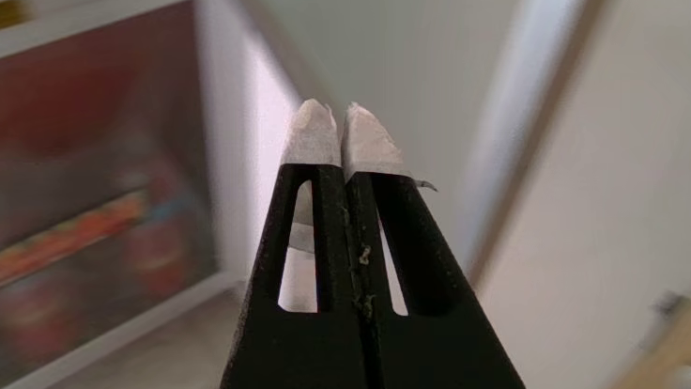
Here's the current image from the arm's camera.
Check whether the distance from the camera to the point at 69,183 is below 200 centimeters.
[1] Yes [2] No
[1] Yes
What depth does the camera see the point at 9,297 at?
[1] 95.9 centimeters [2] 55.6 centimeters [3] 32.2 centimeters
[1] 95.9 centimeters
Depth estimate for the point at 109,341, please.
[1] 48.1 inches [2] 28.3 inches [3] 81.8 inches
[1] 48.1 inches
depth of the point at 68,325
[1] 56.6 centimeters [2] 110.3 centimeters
[2] 110.3 centimeters
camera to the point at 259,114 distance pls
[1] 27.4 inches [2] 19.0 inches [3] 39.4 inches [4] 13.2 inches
[3] 39.4 inches
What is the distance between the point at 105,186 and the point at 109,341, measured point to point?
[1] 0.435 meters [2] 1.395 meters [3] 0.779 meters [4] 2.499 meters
[1] 0.435 meters
